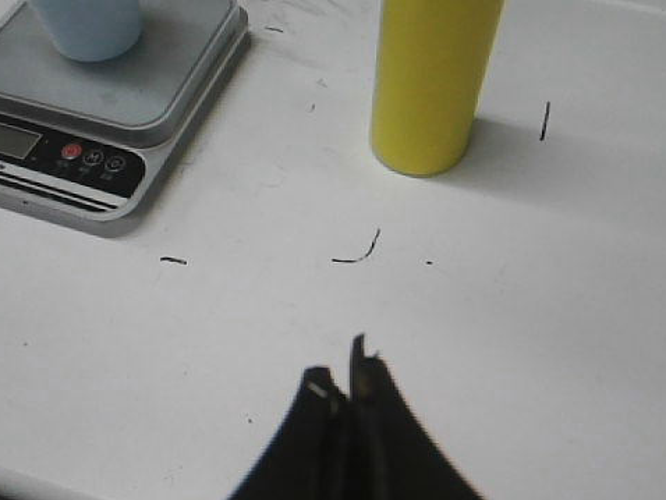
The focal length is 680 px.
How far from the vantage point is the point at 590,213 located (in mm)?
422

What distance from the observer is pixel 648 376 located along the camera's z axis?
14.23 inches

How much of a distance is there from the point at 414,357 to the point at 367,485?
28.7 cm

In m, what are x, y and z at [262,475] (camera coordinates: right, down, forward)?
(-0.008, 0.026, 0.080)

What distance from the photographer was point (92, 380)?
1.171ft

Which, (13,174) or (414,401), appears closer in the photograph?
(414,401)

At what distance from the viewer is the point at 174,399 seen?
1.154 ft

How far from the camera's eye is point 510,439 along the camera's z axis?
34.2 centimetres

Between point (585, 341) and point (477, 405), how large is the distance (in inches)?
2.86

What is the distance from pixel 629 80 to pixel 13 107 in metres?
0.416

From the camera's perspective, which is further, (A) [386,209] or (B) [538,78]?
(B) [538,78]

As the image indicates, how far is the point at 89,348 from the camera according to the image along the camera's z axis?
0.367 metres

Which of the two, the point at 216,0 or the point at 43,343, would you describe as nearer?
the point at 43,343

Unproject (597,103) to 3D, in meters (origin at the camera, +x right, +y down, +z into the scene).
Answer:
(0.184, -0.102, 0.477)

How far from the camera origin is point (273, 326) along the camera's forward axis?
376mm

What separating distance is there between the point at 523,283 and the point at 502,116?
13.5cm

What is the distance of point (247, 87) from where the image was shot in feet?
1.576

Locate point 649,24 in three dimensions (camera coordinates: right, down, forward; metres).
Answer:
(0.243, -0.173, 0.525)

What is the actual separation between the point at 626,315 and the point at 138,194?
0.285m

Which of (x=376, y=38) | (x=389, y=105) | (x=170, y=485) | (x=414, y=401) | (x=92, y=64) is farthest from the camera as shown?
(x=376, y=38)

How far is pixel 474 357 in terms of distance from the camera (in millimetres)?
367

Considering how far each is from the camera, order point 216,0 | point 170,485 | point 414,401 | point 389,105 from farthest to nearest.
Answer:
point 216,0 > point 389,105 > point 414,401 > point 170,485

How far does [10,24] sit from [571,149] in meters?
0.381
